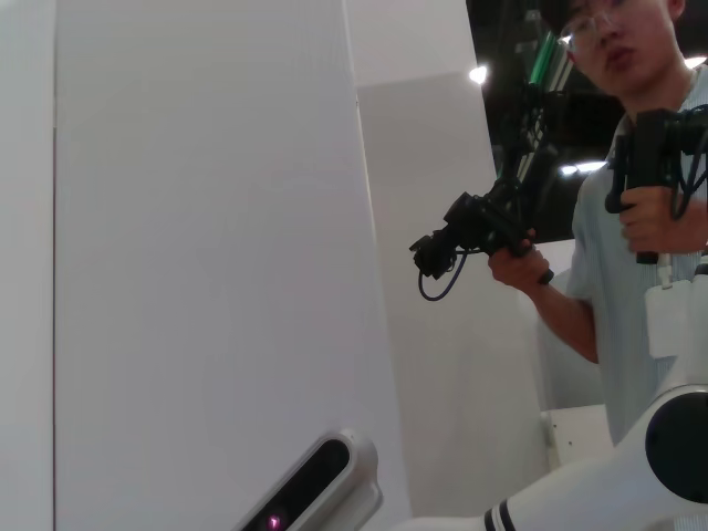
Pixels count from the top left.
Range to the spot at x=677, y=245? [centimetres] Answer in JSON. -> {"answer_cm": 84.2}
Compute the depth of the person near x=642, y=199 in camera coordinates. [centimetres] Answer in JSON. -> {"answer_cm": 85.0}
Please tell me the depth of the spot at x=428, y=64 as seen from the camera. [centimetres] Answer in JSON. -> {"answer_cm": 213.0}
